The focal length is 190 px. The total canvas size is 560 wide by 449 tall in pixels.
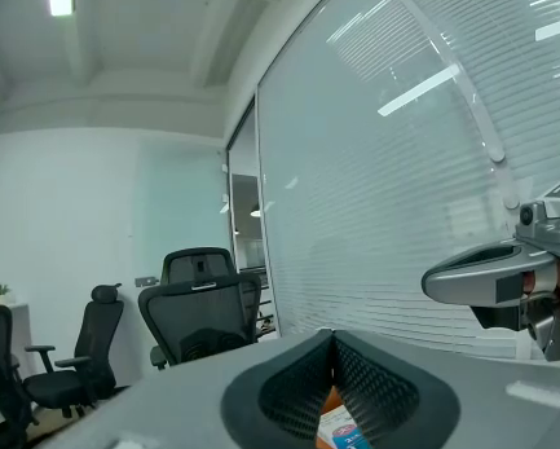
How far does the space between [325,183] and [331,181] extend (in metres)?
0.035

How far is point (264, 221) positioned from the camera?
3.896 feet

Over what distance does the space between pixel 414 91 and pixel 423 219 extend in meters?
0.372

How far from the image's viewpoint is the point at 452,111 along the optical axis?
0.326m

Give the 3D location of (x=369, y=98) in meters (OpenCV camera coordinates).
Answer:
(0.276, -0.430, 0.551)

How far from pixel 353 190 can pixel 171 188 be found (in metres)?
1.854

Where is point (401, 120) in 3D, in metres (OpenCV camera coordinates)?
(0.329, -0.306, 0.453)

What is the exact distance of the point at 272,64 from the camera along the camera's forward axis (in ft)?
4.059

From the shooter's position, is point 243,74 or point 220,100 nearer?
point 243,74

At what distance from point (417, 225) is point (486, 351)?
36.2 cm

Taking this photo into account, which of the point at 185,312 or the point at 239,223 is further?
the point at 239,223

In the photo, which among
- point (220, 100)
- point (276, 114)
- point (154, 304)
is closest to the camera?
point (154, 304)

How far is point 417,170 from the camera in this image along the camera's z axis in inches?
16.54

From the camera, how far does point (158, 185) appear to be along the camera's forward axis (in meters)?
1.841

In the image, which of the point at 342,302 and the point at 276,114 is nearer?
the point at 342,302

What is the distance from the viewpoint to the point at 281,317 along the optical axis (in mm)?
1042

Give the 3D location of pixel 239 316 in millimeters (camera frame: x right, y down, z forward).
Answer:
(-207, 438, 905)

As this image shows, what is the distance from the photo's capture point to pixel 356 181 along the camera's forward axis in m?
0.602

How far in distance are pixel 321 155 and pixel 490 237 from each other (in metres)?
0.639

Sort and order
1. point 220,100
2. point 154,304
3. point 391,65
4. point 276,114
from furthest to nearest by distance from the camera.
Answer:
point 220,100, point 276,114, point 154,304, point 391,65

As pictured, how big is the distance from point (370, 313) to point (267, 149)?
105.3cm

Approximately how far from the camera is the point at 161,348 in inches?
28.21

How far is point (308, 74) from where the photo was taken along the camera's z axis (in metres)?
0.847
